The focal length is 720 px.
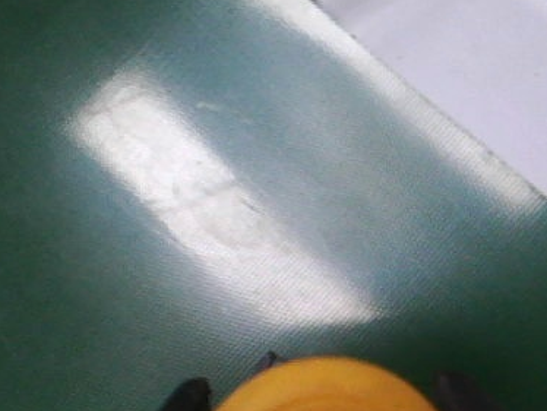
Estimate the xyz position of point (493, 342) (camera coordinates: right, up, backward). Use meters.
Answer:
(0.051, -0.032, -0.162)

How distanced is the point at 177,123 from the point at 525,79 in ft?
0.43

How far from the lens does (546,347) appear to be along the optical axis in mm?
161

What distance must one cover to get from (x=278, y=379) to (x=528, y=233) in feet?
0.33

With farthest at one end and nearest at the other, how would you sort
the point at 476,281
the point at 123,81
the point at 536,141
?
the point at 536,141 → the point at 123,81 → the point at 476,281

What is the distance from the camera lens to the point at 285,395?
3.29 inches

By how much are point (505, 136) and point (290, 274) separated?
11.2cm

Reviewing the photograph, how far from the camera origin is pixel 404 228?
0.17 metres

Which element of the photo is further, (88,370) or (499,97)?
(499,97)

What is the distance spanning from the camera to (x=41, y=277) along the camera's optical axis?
179mm

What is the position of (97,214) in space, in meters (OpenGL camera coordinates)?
(-0.043, -0.002, -0.181)

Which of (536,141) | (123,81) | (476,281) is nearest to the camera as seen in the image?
(476,281)

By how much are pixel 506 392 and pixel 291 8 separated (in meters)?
0.11

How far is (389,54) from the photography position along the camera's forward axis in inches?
9.99

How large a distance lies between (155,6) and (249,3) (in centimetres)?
2.5

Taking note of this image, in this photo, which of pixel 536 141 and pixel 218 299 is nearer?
pixel 218 299

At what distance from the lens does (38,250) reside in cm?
18.1

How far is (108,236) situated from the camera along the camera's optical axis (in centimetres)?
17.9

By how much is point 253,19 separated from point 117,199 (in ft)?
0.19

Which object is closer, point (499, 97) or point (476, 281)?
point (476, 281)

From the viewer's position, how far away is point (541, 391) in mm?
159

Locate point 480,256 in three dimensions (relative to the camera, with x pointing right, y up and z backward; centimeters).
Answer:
(4.9, -1.2, -16.7)

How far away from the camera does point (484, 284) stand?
16.5 cm
